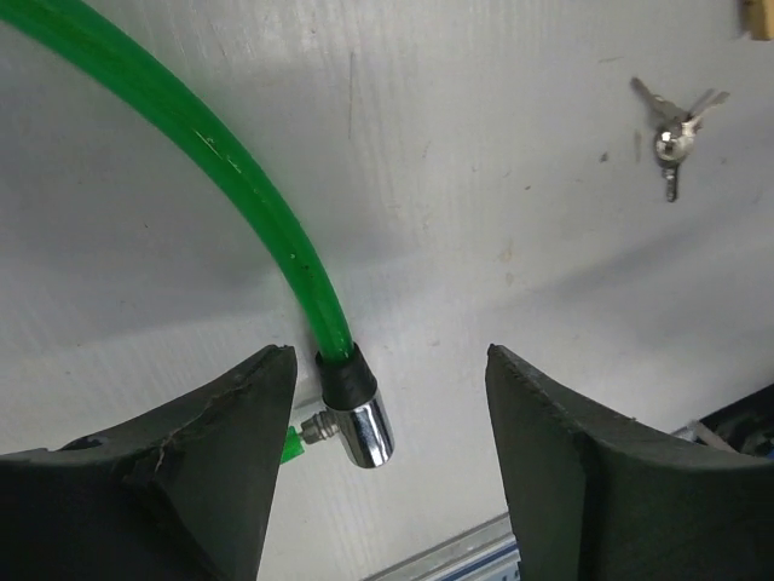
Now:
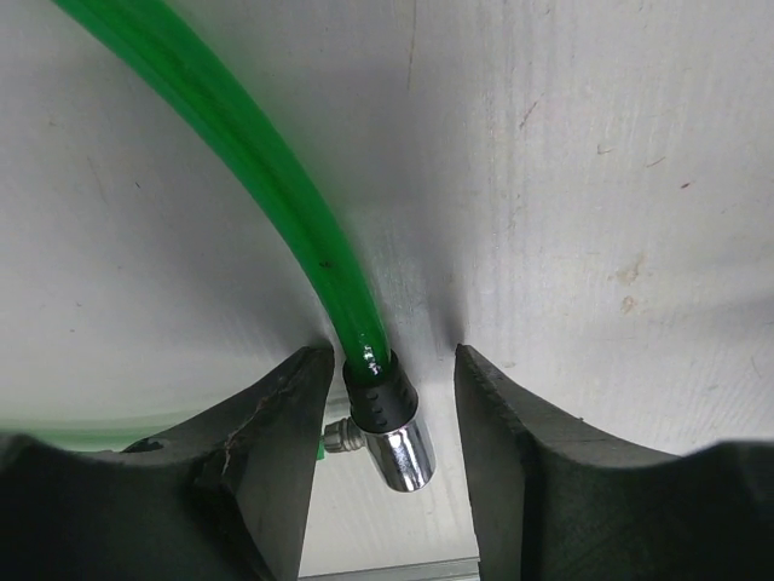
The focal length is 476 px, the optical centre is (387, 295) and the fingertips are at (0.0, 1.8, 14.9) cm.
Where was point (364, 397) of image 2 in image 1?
[339, 378]
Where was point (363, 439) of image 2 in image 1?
[337, 424]
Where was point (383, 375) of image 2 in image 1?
[350, 358]
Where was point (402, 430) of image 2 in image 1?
[367, 406]
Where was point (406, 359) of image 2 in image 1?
[360, 349]
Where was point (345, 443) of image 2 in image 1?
[322, 432]
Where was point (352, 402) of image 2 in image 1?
[325, 388]
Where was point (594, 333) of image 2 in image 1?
[491, 304]
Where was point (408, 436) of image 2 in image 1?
[371, 412]
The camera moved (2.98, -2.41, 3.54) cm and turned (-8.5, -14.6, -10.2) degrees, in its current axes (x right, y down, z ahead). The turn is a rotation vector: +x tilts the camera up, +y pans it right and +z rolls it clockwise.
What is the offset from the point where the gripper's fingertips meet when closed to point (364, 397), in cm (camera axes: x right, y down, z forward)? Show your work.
In image 1: (339, 378)
Lens distortion: small
Without the rotation = (339, 378) rotated by (8.5, 14.6, 10.2) degrees = (453, 308)
Parallax in x = 453 - 364 = 89 px
Pixels from centre = 453 - 387 = 66 px
Depth = (focal length * move right - pixels from centre * move ahead) / parallax = (476 * 2.98 - 66 * 3.54) / 89 = (1418.48 - 233.64) / 89 = 1184.84 / 89 = 13.3 cm
Right of the camera = (x - centre x) * depth / focal length = (364 - 387) * 13.3 / 476 = -0.6 cm
Down from the camera = (y - centre y) * depth / focal length = (397 - 295) * 13.3 / 476 = 2.9 cm
From the fingertips = (right, down, depth) - fingertips = (-0.6, 2.9, 13.3) - (0.0, 1.8, 14.9) = (-0.6, 1.1, -1.6) cm
Would closing now pinch that exact spot? yes
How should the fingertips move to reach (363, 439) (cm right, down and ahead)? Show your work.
In image 1: (337, 424)
Lens distortion: small
Without the rotation = (337, 424) rotated by (8.5, 14.6, 10.2) degrees = (443, 351)
Parallax in y = 351 - 439 = -88 px
Pixels from centre = 351 - 295 = 56 px
Depth = (focal length * move down - pixels from centre * move ahead) / parallax = (476 * (-2.41) - 56 * 3.54) / (-88) = (-1147.16 - 198.24) / (-88) = -1345.4 / (-88) = 15.3 cm
Right of the camera = (x - centre x) * depth / focal length = (363 - 387) * 15.3 / 476 = -0.8 cm
Down from the camera = (y - centre y) * depth / focal length = (439 - 295) * 15.3 / 476 = 4.6 cm
From the fingertips = (right, down, depth) - fingertips = (-0.8, 4.6, 15.3) - (0.0, 1.8, 14.9) = (-0.8, 2.8, 0.4) cm
Would closing now pinch that exact spot? no
